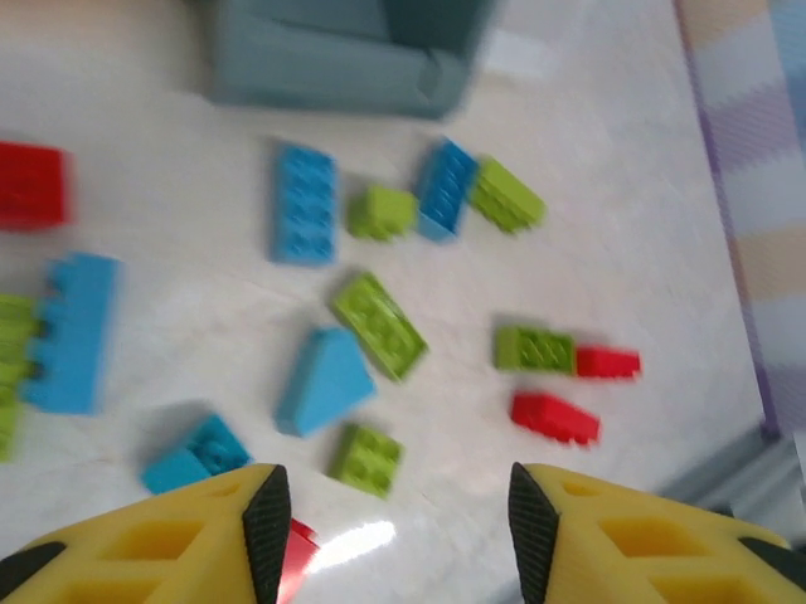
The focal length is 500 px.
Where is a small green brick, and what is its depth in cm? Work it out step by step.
Position in the image: (365, 458)
Edges: (337, 448), (396, 470)
Size in pixels = sqrt((396 - 337)^2 + (470 - 448)^2) = 63 px
True size: about 3.5 cm
Depth = focal length * true size / size in pixels = 500 * 3.5 / 63 = 27.8 cm
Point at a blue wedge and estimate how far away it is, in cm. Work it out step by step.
Position in the image: (325, 380)
Edges: (282, 397), (362, 357)
Size in pixels = sqrt((362 - 282)^2 + (397 - 357)^2) = 89 px
True size: about 4.7 cm
Depth = focal length * true size / size in pixels = 500 * 4.7 / 89 = 26.4 cm
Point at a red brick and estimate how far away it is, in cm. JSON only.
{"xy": [297, 554], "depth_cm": 22.7}
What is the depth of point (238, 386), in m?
0.25
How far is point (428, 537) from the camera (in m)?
0.30
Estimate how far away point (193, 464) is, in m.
0.21
